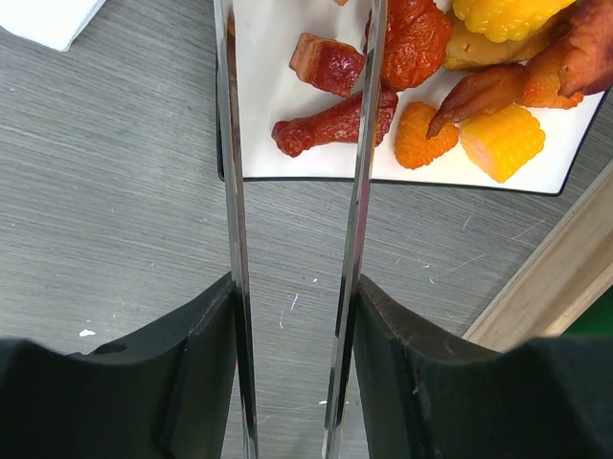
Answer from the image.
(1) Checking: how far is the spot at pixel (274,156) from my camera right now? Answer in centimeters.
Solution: 19.6
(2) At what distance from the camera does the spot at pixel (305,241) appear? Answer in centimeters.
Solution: 25.7
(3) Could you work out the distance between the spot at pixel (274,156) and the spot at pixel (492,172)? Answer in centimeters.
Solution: 11.9
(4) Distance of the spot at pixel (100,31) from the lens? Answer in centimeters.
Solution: 17.0
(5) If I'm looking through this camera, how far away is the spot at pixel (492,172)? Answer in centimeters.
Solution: 20.4
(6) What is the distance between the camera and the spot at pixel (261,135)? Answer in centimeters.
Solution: 18.9
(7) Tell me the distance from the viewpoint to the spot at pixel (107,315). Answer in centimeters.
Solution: 26.5
